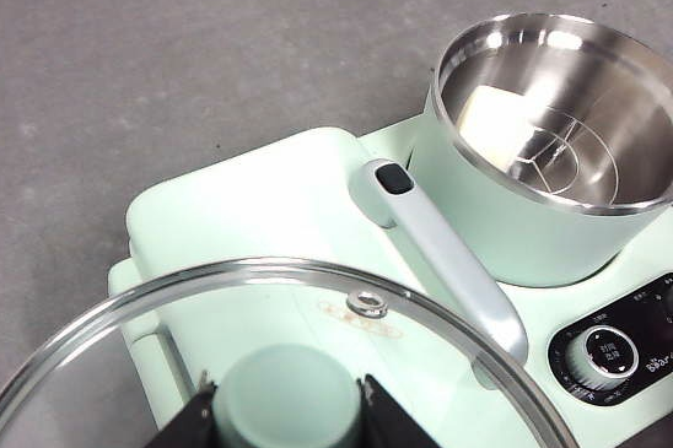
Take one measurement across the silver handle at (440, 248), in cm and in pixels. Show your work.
Real span ≈ 12.7 cm
Endpoints: (362, 168), (526, 336)
Span in pixels = √((526 - 362)² + (336 - 168)²) = 235 px
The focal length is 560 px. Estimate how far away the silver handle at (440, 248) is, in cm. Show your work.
Distance from the camera = focal length × real span / span in pixels = 560 × 12.7 / 235 = 30.3 cm
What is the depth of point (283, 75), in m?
0.534
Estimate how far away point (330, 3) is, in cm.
59.2
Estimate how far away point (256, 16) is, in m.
0.579
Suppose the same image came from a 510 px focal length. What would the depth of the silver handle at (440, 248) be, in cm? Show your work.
Distance from the camera = focal length × real span / span in pixels = 510 × 12.7 / 235 = 27.6 cm
